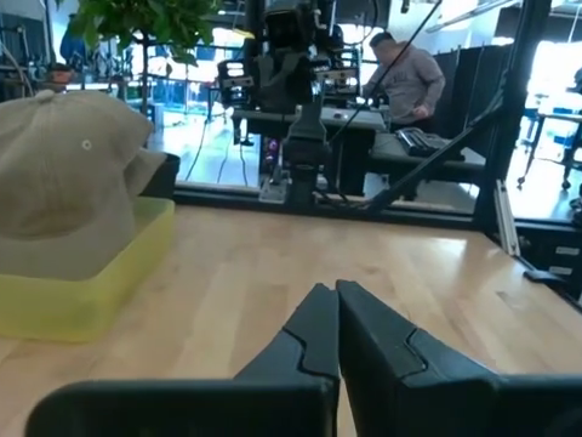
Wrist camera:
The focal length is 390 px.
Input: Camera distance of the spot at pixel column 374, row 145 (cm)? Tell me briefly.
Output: Measured from the camera, the spot at pixel column 374, row 145 is 117.9 cm away.
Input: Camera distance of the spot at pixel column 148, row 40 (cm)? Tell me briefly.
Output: Measured from the camera, the spot at pixel column 148, row 40 is 55.5 cm away.
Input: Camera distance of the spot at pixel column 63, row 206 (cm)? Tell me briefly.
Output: Measured from the camera, the spot at pixel column 63, row 206 is 37.2 cm away.
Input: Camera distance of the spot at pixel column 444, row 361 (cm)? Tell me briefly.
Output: Measured from the camera, the spot at pixel column 444, row 361 is 6.2 cm away.
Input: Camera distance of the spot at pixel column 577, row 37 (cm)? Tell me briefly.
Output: Measured from the camera, the spot at pixel column 577, row 37 is 397.9 cm away.
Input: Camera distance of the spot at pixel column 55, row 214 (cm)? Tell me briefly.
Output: Measured from the camera, the spot at pixel column 55, row 214 is 37.1 cm away.
